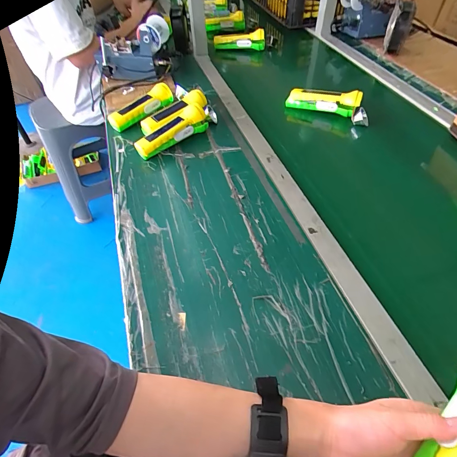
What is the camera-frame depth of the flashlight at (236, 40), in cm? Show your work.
Edges: (213, 39), (265, 39)
Physical size across the line of sight ≈ 16.1 cm
Apparent size = 265 - 213 = 52 px
Focal length ≈ 300 px
Distance from the camera = focal length × physical size / apparent size = 300 × 16.1 / 52 = 92.9 cm
